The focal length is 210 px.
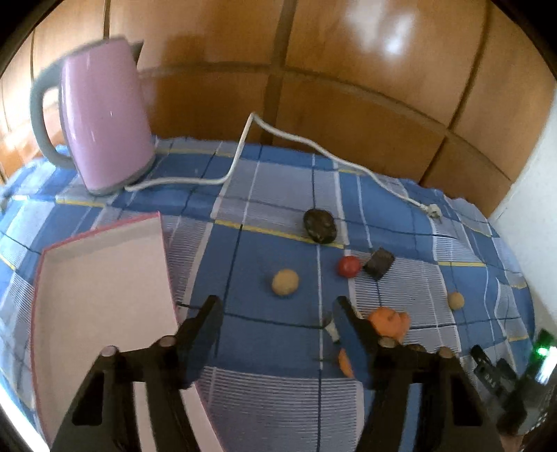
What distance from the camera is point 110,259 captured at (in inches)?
7.53

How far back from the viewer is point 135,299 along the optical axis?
173 mm

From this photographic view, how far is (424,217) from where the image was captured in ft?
0.986

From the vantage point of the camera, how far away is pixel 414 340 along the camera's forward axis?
196 millimetres

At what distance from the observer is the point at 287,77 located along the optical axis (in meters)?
0.294

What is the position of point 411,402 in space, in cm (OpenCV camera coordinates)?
(14.4, 17.2, 14.5)

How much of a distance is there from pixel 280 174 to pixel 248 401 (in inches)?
12.30

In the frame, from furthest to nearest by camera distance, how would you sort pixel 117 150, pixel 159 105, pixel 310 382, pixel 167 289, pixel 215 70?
pixel 159 105 → pixel 215 70 → pixel 117 150 → pixel 167 289 → pixel 310 382

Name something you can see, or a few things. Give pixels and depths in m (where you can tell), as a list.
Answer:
- blue checked cloth (264, 250): 0.241 m
- pink kettle (104, 121)
- small red fruit (349, 266): 0.228 m
- smaller tan ball (456, 300): 0.220 m
- white tray (104, 284): 0.173 m
- tan round fruit (285, 282): 0.202 m

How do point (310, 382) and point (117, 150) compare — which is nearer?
point (310, 382)

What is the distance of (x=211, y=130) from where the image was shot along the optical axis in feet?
1.244

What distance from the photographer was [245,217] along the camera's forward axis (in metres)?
0.266

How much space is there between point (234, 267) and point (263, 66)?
337 mm

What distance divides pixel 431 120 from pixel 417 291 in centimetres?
35.6

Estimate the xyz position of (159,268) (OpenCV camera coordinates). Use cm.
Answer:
(-12.1, 2.7, 19.7)

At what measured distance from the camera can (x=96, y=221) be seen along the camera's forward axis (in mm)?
223

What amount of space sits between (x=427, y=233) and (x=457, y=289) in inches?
4.41

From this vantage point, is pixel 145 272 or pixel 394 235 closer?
pixel 145 272
